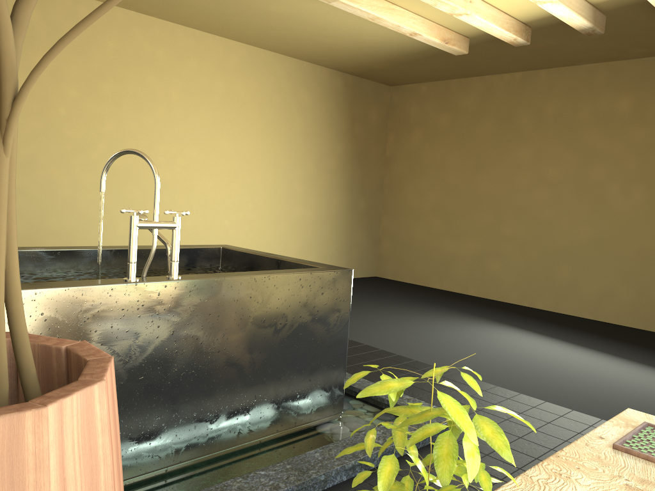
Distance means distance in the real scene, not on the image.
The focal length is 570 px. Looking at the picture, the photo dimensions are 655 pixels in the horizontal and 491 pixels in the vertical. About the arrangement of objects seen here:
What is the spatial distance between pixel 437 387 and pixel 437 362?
545 millimetres

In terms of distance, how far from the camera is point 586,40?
203 inches

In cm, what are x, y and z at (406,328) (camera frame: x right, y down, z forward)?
(68, 79, 490)

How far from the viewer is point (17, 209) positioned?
473 cm

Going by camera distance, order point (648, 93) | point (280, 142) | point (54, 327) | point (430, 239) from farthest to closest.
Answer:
1. point (430, 239)
2. point (280, 142)
3. point (648, 93)
4. point (54, 327)

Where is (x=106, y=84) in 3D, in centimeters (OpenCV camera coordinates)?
(-200, -138, 513)

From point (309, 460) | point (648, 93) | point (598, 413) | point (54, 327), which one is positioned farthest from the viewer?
point (648, 93)

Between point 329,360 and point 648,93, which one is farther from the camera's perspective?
point 648,93

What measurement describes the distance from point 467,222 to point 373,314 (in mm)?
2242

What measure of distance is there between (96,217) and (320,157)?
2.88 metres

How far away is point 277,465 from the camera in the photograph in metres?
2.11

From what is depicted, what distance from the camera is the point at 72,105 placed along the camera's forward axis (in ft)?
16.2

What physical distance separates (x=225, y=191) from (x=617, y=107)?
4.14m

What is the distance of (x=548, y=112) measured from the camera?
626 centimetres

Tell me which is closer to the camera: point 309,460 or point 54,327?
point 54,327

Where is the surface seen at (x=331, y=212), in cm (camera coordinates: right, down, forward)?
(5, -31, 729)

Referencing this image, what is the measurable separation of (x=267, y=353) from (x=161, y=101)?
3.87 metres

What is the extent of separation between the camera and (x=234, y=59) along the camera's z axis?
6.05 metres

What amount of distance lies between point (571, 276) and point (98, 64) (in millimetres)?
5154

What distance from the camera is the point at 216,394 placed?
7.28ft

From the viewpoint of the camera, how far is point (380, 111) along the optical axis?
775 cm

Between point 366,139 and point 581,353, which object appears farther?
point 366,139

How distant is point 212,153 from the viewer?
19.6ft
